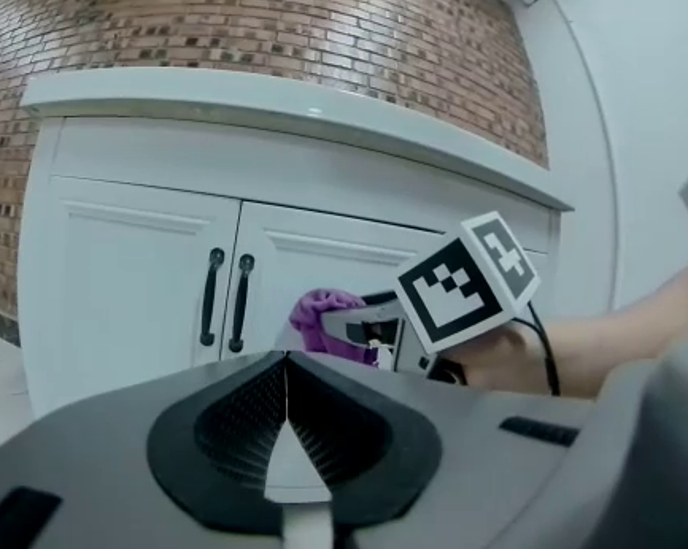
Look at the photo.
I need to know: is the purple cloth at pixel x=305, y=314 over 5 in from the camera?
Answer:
Yep.
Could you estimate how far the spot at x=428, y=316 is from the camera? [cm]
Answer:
16 cm from the camera.
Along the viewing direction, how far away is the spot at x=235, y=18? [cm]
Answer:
Somewhere near 52 cm.
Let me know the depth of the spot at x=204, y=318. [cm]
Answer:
About 24 cm.
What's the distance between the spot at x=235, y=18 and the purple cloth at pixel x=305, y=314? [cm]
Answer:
Looks like 107 cm.
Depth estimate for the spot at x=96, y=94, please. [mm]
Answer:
Somewhere near 131 mm.
